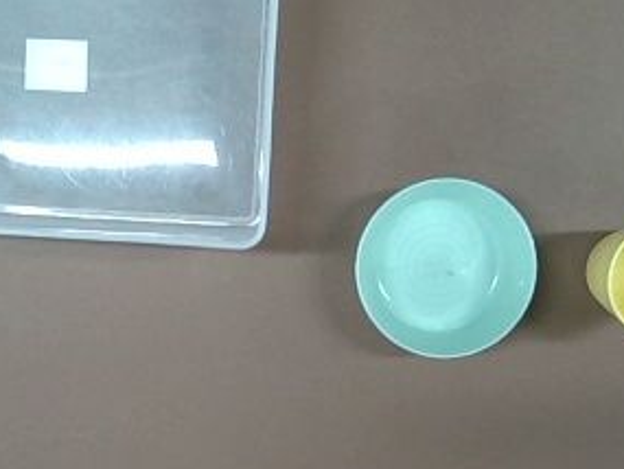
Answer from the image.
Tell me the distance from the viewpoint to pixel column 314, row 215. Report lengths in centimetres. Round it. approx. 61 centimetres
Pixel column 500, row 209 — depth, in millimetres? approx. 580 millimetres
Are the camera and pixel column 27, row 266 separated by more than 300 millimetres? yes
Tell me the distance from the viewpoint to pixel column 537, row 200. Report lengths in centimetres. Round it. approx. 61 centimetres
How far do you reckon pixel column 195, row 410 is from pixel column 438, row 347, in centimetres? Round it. approx. 18 centimetres
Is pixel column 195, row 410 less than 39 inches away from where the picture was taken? yes
